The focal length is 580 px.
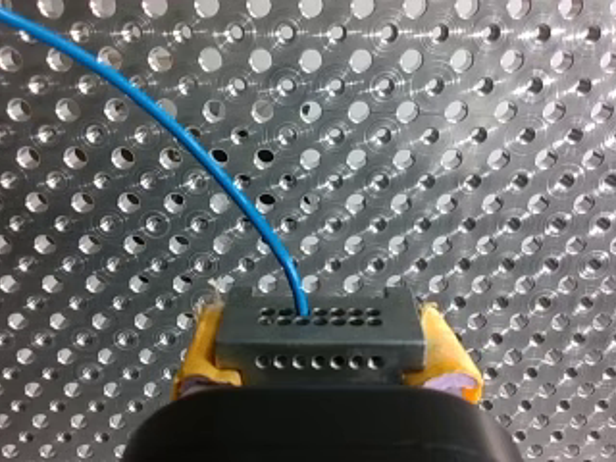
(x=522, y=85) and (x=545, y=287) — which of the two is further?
(x=545, y=287)

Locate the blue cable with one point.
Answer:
[179, 135]

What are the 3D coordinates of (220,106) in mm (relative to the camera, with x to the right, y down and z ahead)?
(-36, -51, 241)

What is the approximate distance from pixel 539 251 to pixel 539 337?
4.8 cm

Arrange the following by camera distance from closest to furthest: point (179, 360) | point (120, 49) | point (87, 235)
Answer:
1. point (120, 49)
2. point (87, 235)
3. point (179, 360)

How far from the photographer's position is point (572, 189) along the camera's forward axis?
0.834 feet

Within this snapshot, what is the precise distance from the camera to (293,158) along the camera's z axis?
0.249 meters

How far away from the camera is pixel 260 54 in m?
0.233

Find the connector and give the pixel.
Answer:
(320,333)

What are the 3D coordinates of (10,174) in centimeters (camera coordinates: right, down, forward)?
(-12.8, -2.4, 25.2)

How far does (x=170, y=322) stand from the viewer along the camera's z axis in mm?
279

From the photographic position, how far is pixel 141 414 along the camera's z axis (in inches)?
11.78

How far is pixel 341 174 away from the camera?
251 mm

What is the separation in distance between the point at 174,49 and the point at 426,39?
100 millimetres

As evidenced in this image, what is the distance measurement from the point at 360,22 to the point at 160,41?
0.259ft

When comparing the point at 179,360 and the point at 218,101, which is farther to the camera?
the point at 179,360

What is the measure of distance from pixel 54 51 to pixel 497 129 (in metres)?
0.182

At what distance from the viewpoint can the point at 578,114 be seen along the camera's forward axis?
9.52 inches

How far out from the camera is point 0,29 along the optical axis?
229mm
